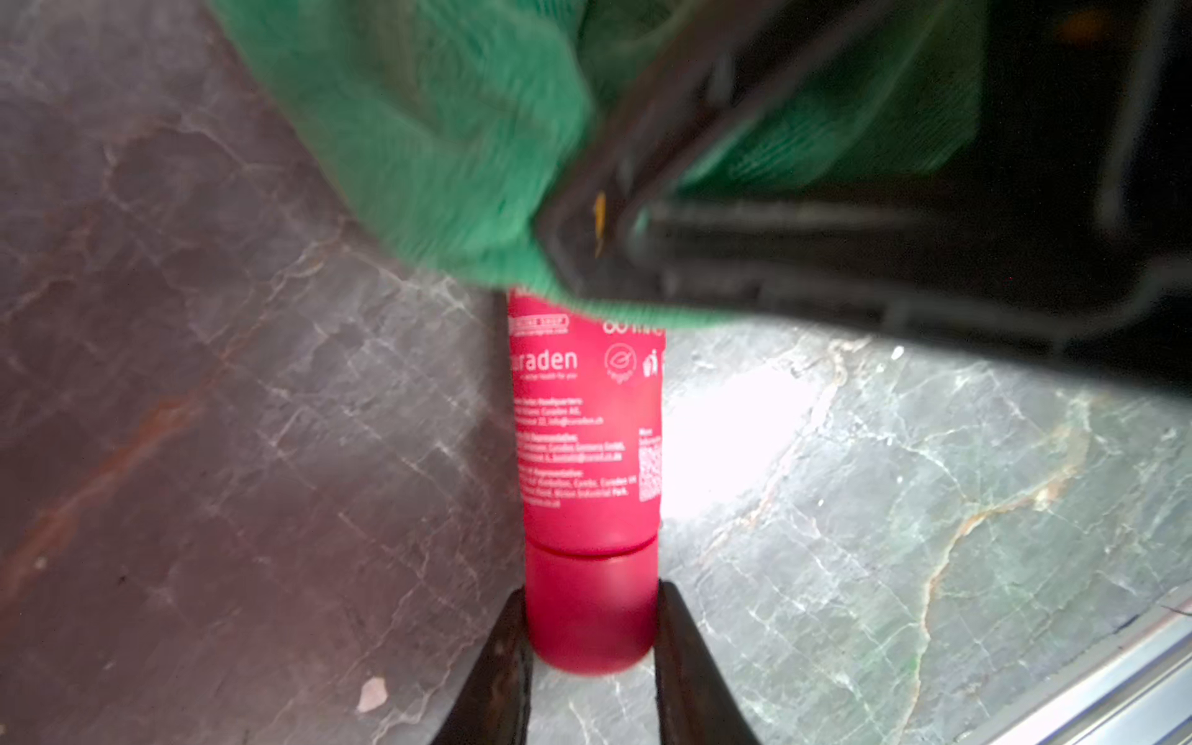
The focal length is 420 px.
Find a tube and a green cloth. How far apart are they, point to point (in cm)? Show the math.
Tube: pixel (585, 365), depth ≈ 7.5 cm
Green cloth: pixel (511, 91), depth ≈ 5.7 cm
Gap in the image plane ≈ 3.6 cm
Depth gap = 7.5 - 5.7 = 1.8 cm
Distance = √(gap in the image plane² + depth gap²) = √(3.6² + 1.8²) = 4.0 cm
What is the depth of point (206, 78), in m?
0.09
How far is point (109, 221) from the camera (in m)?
0.09
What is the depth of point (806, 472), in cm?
11.4
